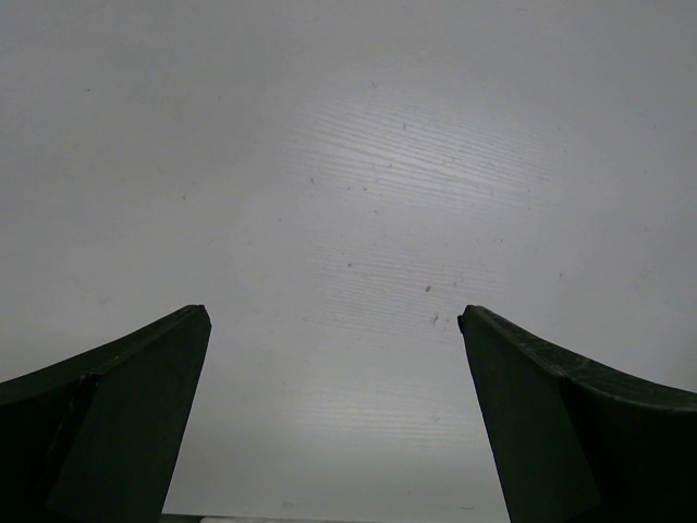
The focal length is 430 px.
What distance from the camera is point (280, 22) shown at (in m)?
0.328

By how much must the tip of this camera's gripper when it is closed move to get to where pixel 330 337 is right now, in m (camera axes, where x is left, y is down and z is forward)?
(0.011, 0.040, 0.196)

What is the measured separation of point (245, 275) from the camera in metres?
0.330

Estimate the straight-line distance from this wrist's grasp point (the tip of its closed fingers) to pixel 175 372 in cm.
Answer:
5.4

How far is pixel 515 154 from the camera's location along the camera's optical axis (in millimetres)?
371

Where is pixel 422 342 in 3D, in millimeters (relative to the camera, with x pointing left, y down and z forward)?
(-60, 63, 362)

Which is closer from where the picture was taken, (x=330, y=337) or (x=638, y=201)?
(x=330, y=337)

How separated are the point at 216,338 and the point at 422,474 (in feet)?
0.692

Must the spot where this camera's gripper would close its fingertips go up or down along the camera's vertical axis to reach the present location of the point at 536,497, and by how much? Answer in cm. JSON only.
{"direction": "down", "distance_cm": 3.5}

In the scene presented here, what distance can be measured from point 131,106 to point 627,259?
0.445 meters

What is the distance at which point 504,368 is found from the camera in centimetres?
11.3

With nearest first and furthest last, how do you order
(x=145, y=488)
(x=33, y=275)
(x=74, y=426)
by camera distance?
(x=74, y=426)
(x=145, y=488)
(x=33, y=275)

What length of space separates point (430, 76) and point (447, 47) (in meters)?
0.030

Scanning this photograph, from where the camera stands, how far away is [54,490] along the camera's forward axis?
73 mm

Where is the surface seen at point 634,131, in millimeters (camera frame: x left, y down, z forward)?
(-264, -127, 393)

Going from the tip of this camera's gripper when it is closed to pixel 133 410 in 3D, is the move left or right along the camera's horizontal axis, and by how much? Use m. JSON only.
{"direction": "left", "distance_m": 0.045}

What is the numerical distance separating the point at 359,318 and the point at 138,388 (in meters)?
0.256

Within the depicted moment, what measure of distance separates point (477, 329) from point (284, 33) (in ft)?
0.963

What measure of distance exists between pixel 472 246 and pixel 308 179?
15.0 centimetres

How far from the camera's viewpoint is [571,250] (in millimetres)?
385

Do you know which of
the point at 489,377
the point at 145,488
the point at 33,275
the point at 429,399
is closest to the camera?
the point at 145,488

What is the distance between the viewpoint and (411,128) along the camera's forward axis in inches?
13.84

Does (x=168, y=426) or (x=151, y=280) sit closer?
(x=168, y=426)

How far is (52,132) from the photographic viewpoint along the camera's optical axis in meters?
0.300

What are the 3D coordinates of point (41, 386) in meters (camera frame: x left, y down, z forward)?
(0.057, 0.022, 0.077)

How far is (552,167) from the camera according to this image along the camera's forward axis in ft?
1.240
